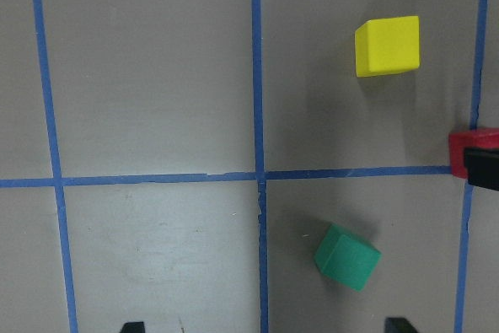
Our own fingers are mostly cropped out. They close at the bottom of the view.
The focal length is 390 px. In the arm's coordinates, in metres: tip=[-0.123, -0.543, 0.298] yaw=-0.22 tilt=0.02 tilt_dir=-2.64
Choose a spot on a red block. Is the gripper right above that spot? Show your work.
Red block: at (483, 137)
Spot straight below the gripper: (248, 203)
Gap right in the picture ≈ 0.239 m
Gap up in the picture ≈ 0.073 m
Picture right, in the arm's axes = (cos(yaw), sin(yaw)) = (cos(-0.22), sin(-0.22)) = (0.976, -0.218)
Picture up, in the arm's axes = (-sin(yaw), cos(yaw)) = (0.218, 0.976)
Move = gap right × picture right + gap up × picture up = 0.239 × (0.976, -0.218) + 0.073 × (0.218, 0.976) = (0.249, 0.019) m
Target = tip + move = (-0.123, -0.543) + (0.249, 0.019) = (0.126, -0.524) m
Distance to move = √(0.249² + 0.019²) = 0.250 m
Lined up (within 0.02 m)? 0.250 ≥ 0.02, so no
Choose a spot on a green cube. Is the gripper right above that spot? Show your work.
Green cube: at (346, 258)
Spot straight below the gripper: (248, 203)
Gap right in the picture ≈ 0.103 m
Gap up in the picture ≈ -0.054 m
Picture right, in the arm's axes = (cos(yaw), sin(yaw)) = (cos(-0.22), sin(-0.22)) = (0.976, -0.218)
Picture up, in the arm's axes = (-sin(yaw), cos(yaw)) = (0.218, 0.976)
Move = gap right × picture right + gap up × picture up = 0.103 × (0.976, -0.218) + (-0.054) × (0.218, 0.976) = (0.089, -0.075) m
Target = tip + move = (-0.123, -0.543) + (0.089, -0.075) = (-0.034, -0.618) m
Distance to move = √(0.089² + (-0.075)²) = 0.116 m
Lined up (within 0.02 m)? 0.116 ≥ 0.02, so no
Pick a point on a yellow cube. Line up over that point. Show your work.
Yellow cube: at (387, 47)
Spot straight below the gripper: (248, 203)
Gap right in the picture ≈ 0.137 m
Gap up in the picture ≈ 0.163 m
Picture right, in the arm's axes = (cos(yaw), sin(yaw)) = (cos(-0.22), sin(-0.22)) = (0.976, -0.218)
Picture up, in the arm's axes = (-sin(yaw), cos(yaw)) = (0.218, 0.976)
Move = gap right × picture right + gap up × picture up = 0.137 × (0.976, -0.218) + 0.163 × (0.218, 0.976) = (0.169, 0.129) m
Target = tip + move = (-0.123, -0.543) + (0.169, 0.129) = (0.046, -0.414) m
Distance to move = √(0.169² + 0.129²) = 0.213 m
Lined up before moving (within 0.02 m)? 0.213 ≥ 0.02, so no
